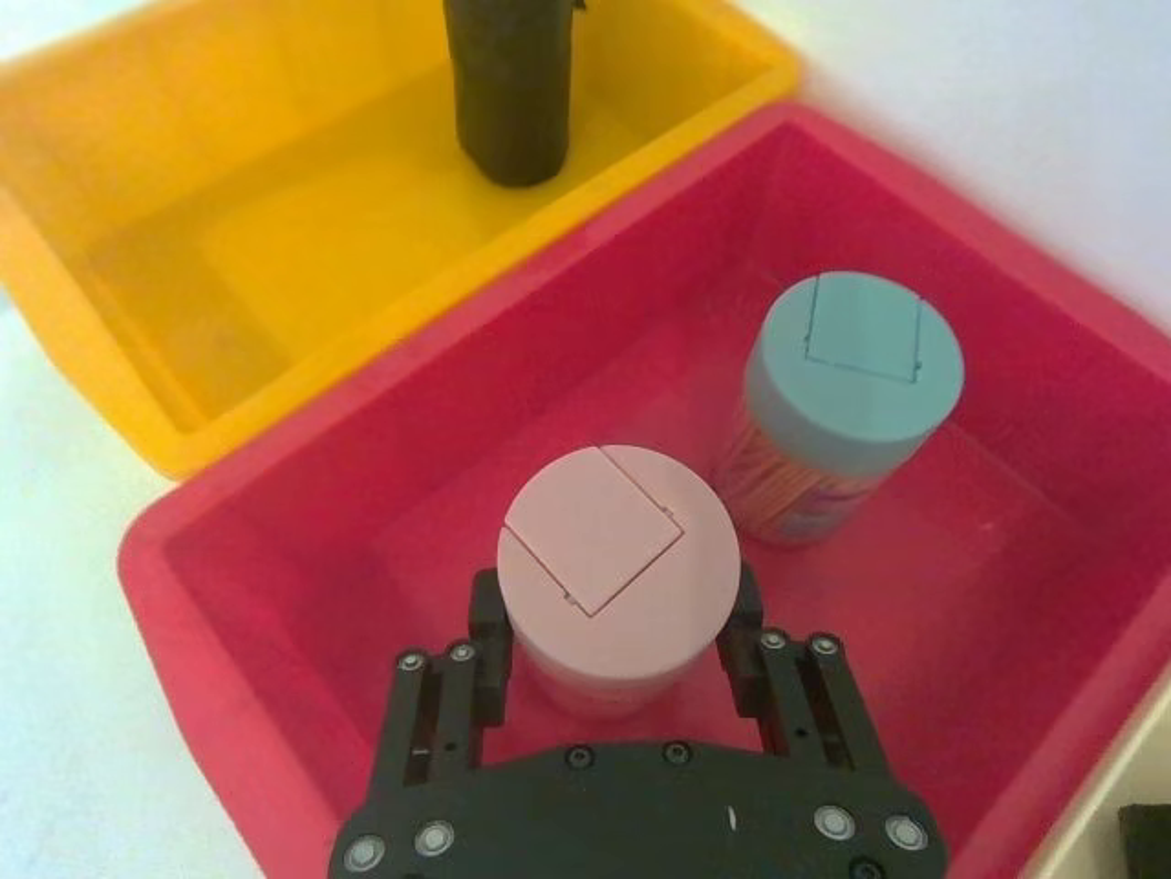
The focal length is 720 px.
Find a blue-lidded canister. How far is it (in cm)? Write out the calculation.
Location: (859, 376)
Endpoints: (757, 338), (891, 471)
Apparent span = √((891 − 757)² + (471 − 338)²) = 189 px
Real span ≈ 4.7 cm
Distance from the camera = focal length × real span ÷ apparent span = 720 × 4.7 ÷ 189 = 17.9 cm
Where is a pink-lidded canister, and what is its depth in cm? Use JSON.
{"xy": [621, 574], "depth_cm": 15.4}
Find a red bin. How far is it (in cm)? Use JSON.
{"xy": [277, 607], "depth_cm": 21.5}
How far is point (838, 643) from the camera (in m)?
0.149
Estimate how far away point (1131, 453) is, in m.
0.206
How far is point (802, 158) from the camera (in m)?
0.234
